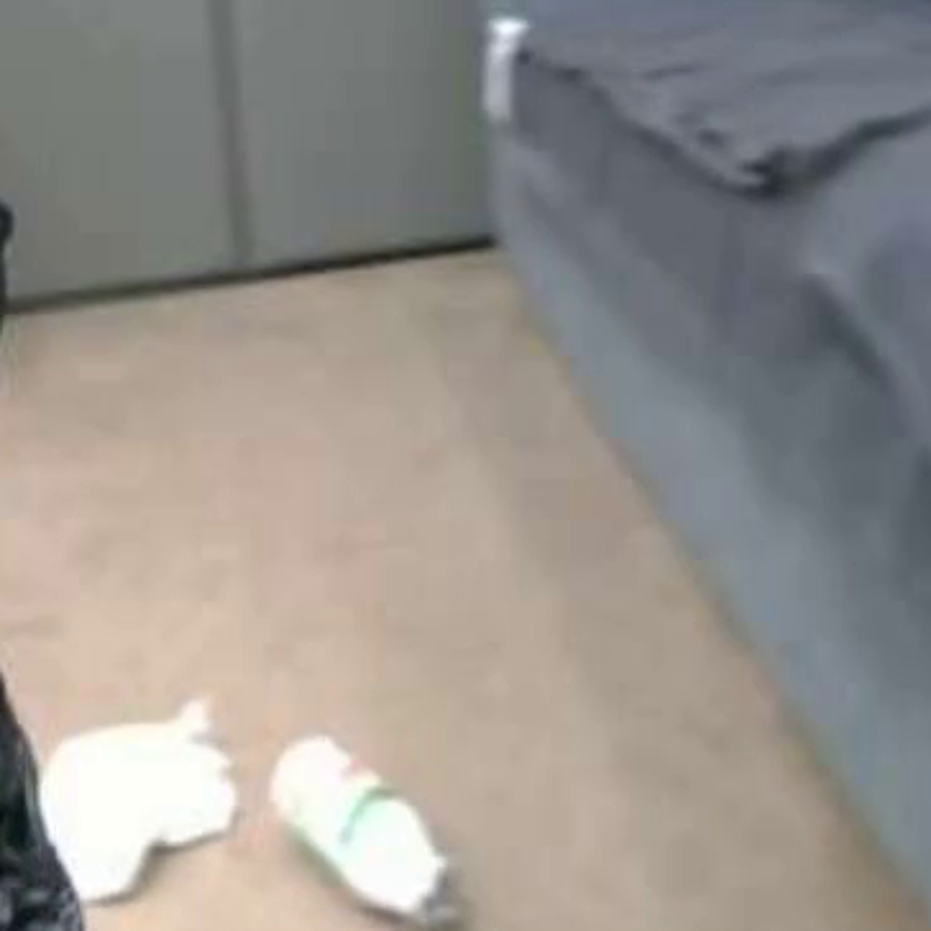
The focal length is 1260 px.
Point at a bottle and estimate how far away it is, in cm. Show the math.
Pixel: (333, 801)
Edges: (283, 751), (457, 925)
Apparent span = √((457 − 283)² + (925 − 751)²) = 246 px
True span ≈ 14.8 cm
Depth = focal length × true span ÷ apparent span = 1260 × 14.8 ÷ 246 = 75.8 cm
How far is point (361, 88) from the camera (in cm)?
184.6
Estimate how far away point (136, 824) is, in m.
0.824
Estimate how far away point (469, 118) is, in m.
1.881
